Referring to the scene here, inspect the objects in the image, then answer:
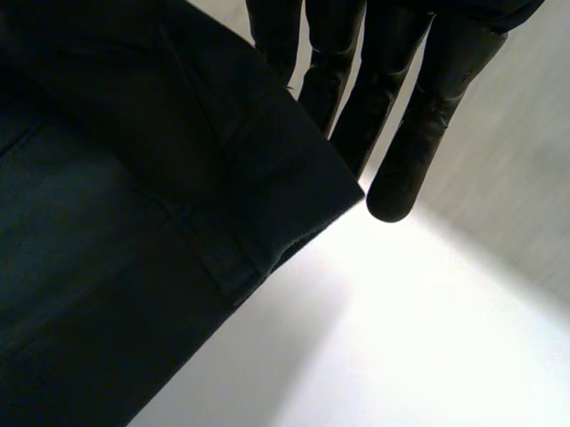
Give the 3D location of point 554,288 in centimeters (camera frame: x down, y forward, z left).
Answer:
(11.0, 48.8, -38.3)

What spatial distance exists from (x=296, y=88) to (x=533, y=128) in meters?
0.357

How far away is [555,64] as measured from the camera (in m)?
0.425

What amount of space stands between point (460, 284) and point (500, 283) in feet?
0.268

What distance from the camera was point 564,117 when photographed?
43.3 cm

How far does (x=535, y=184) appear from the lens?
467 mm

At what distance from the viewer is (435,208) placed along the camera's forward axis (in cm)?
54.3

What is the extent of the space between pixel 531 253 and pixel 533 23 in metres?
0.301

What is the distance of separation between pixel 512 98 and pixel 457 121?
0.228ft

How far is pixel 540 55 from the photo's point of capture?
429 mm

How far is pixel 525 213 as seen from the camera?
1.583 ft

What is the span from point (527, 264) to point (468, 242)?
8.2 cm

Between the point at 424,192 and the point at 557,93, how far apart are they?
20.3 centimetres

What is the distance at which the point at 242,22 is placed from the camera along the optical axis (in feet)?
2.071

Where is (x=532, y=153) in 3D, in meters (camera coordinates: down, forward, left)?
(-0.076, 0.460, -0.331)

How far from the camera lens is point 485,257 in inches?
20.63

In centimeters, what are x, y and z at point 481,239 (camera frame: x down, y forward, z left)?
(4.4, 52.1, -29.8)

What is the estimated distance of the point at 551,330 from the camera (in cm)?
46.6
